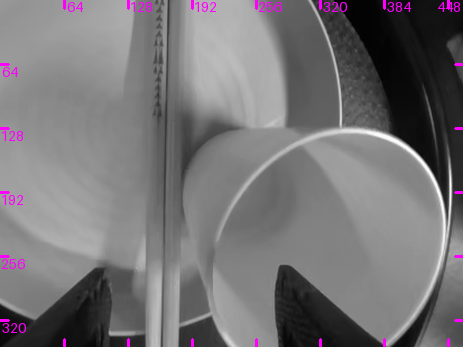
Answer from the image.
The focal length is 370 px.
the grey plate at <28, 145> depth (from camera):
16.2 cm
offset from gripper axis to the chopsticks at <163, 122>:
left by 1.3 cm, then up by 1.6 cm
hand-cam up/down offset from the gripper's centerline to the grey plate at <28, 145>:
up by 0.5 cm
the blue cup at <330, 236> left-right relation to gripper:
right
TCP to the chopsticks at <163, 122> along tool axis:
7.8 cm
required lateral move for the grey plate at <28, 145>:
left
